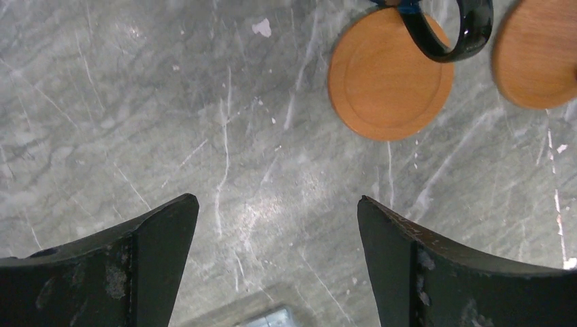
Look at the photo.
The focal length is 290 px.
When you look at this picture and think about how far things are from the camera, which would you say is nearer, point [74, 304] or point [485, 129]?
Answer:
point [74, 304]
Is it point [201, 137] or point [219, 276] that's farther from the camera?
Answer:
point [219, 276]
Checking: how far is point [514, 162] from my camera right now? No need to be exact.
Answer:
24 cm
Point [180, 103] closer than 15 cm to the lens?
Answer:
no
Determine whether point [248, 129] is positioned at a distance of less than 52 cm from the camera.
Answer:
yes
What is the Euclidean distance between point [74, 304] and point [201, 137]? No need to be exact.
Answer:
16 cm
